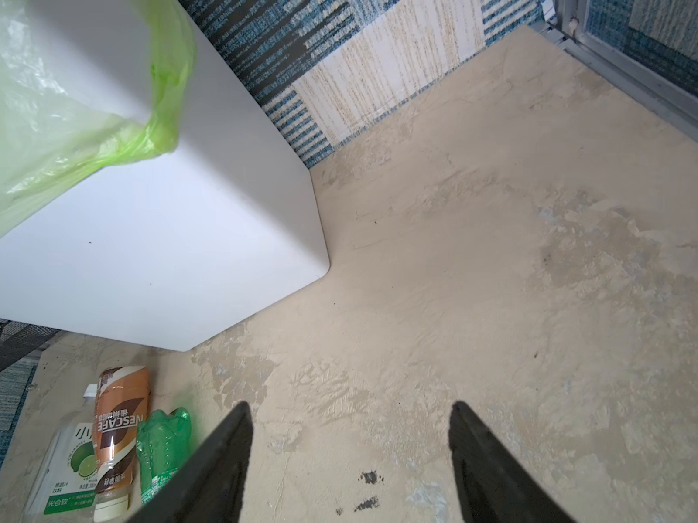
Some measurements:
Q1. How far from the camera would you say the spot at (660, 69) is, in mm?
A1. about 315mm

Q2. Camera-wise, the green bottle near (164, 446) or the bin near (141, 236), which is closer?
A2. the bin

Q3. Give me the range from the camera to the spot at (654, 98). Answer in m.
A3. about 0.316m

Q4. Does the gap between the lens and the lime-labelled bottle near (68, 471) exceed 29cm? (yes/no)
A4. yes

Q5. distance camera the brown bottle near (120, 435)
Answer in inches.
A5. about 14.9in

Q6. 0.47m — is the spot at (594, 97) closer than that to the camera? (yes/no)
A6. yes

